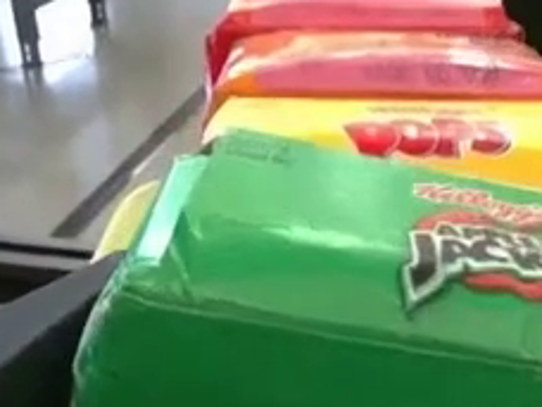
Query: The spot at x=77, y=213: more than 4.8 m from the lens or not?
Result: no
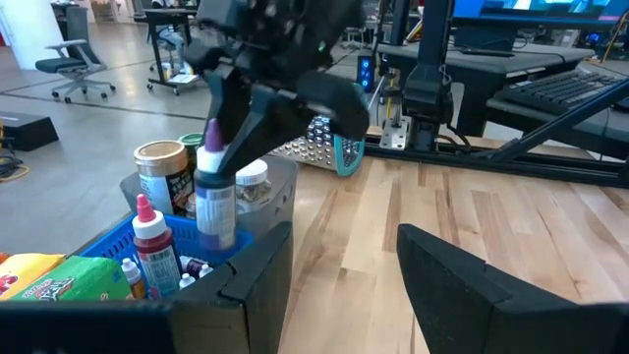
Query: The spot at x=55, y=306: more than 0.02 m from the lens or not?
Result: yes
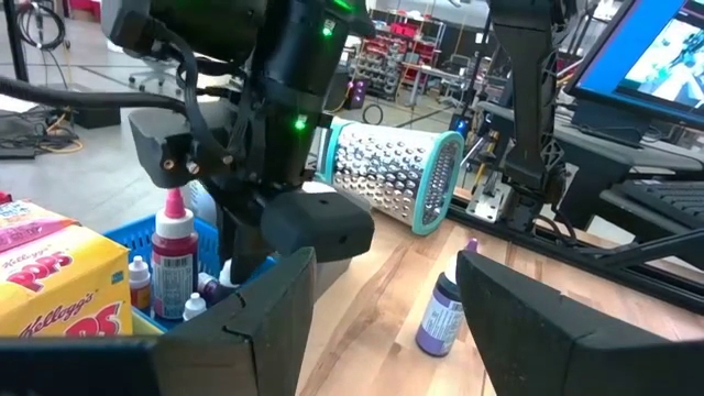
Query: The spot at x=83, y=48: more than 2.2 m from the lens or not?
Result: yes
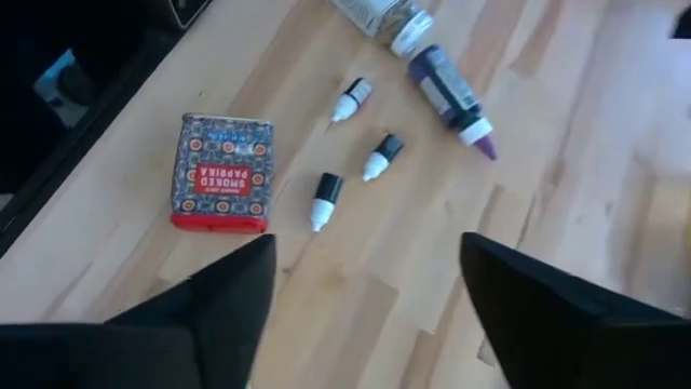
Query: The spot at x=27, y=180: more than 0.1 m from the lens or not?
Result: yes
